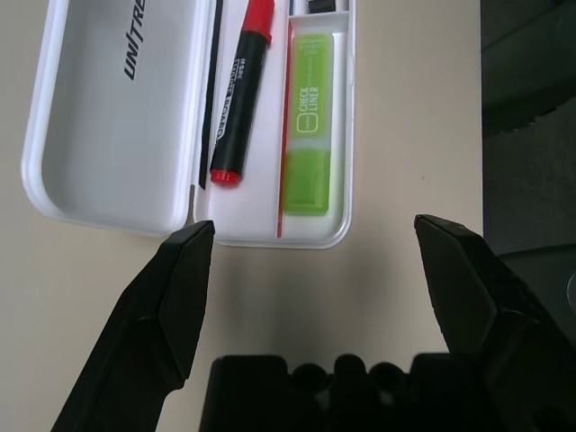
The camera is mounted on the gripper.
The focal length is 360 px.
Judging by eye, pixel x=245, y=346 is 7.5 in from the camera.
Looking at pixel x=219, y=129 and pixel x=289, y=412, the camera sits closer to pixel x=289, y=412.
In this image, the depth of pixel x=540, y=108 is roughly 14.2 in.
From pixel x=540, y=108 to pixel x=219, y=129 it is 13.5 in.
From the viewpoint of this photo, pixel x=275, y=323 is 7.4 in away.
Pixel x=321, y=127 appears at a camera distance of 7.6 in.
From the lens, pixel x=274, y=112 is about 8.2 in away.
